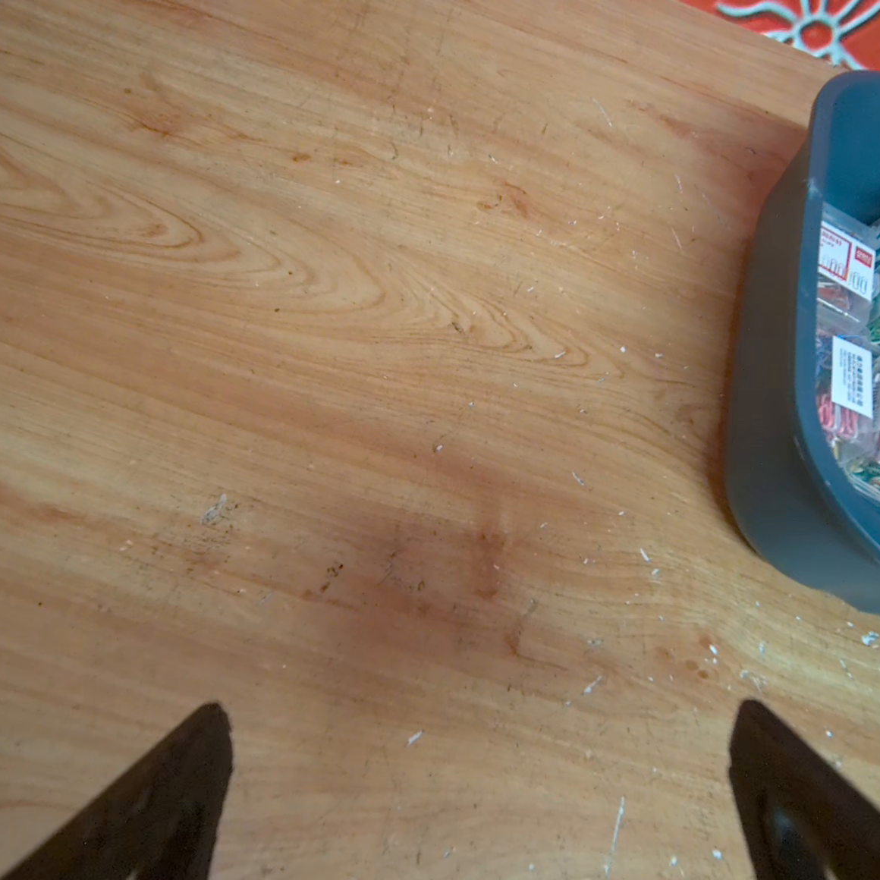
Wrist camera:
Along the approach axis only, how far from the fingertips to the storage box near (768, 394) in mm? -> 111 millimeters
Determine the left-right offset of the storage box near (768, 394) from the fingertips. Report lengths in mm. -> Right by 105 millimeters
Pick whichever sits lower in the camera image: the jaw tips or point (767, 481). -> The jaw tips
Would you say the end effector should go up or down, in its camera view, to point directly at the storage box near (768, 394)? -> Up
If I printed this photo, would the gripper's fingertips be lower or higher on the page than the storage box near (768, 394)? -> Lower
